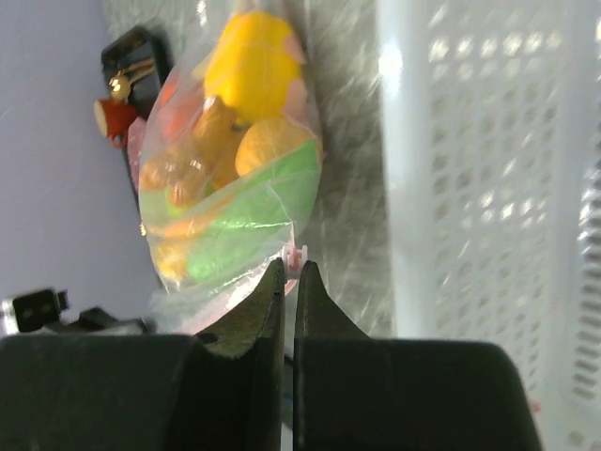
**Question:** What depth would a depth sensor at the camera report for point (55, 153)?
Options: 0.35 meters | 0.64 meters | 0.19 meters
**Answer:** 0.64 meters

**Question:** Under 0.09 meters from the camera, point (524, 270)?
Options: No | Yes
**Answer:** No

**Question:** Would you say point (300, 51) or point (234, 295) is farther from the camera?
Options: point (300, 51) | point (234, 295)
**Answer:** point (300, 51)

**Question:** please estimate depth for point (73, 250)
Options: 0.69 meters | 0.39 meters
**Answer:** 0.69 meters

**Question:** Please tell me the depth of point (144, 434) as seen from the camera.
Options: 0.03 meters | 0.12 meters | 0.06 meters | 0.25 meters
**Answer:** 0.03 meters

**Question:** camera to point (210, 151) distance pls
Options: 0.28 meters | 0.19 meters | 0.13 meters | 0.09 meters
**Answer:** 0.28 meters

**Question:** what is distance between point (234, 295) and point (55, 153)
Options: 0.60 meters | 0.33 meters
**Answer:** 0.60 meters

